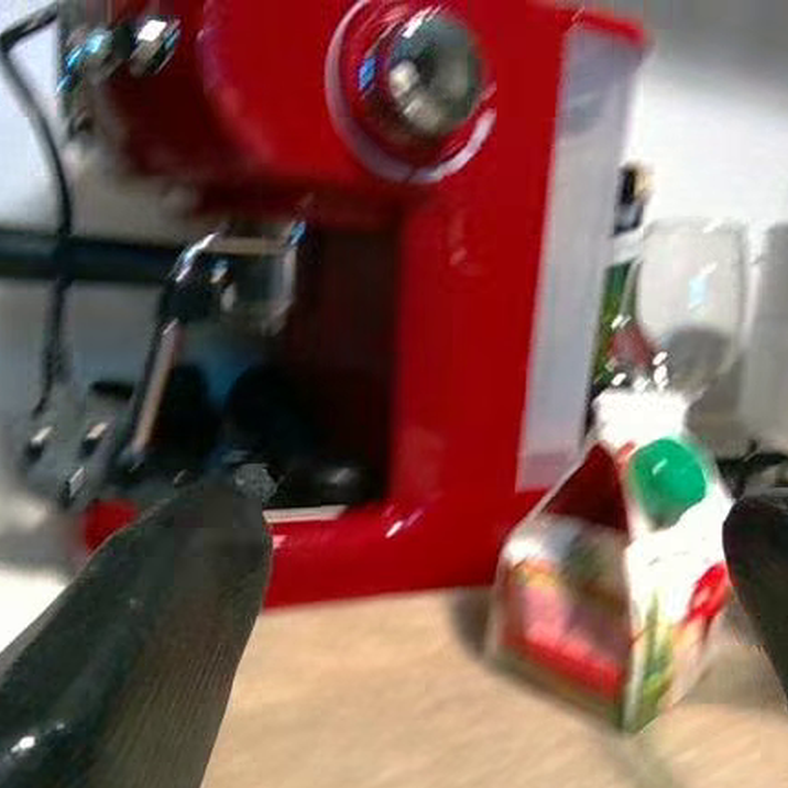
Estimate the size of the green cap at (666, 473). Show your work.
Real size ≈ 2.6 cm
Edge pixels: (652, 444), (685, 510)
Size in pixels = √((685 − 652)² + (510 − 444)²) = 74 px
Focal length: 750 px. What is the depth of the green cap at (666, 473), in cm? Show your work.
Depth = focal length × real size / size in pixels = 750 × 2.6 / 74 = 26.4 cm
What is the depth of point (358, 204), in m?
0.318
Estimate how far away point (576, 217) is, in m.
0.358
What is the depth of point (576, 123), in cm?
34.3
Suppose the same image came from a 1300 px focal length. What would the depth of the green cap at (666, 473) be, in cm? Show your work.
Depth = focal length × real size / size in pixels = 1300 × 2.6 / 74 = 45.7 cm
